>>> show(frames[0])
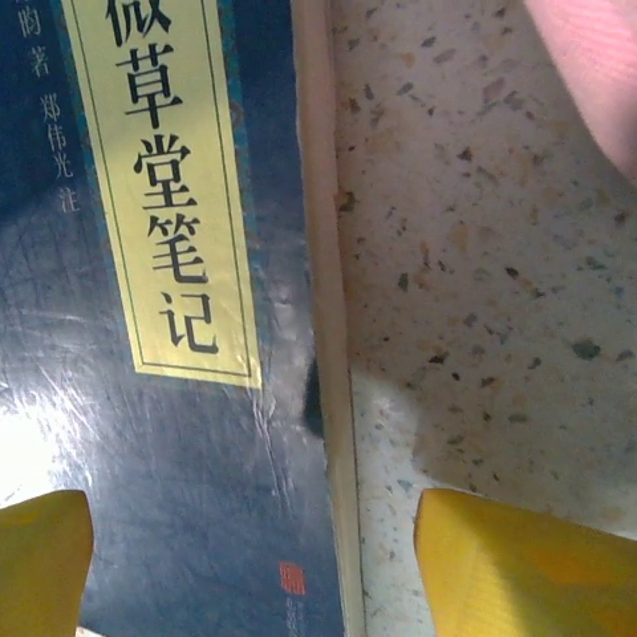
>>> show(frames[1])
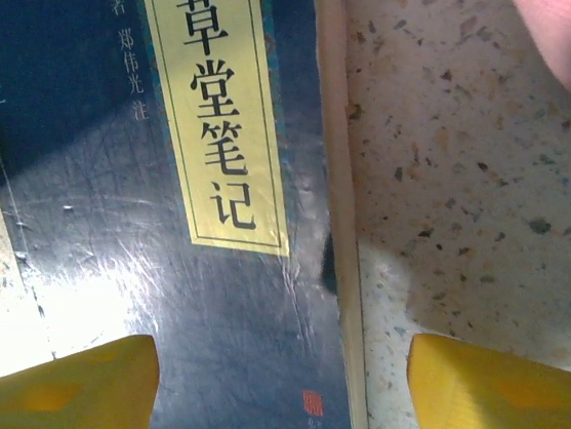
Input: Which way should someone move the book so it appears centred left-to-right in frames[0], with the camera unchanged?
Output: right
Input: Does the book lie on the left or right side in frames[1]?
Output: left
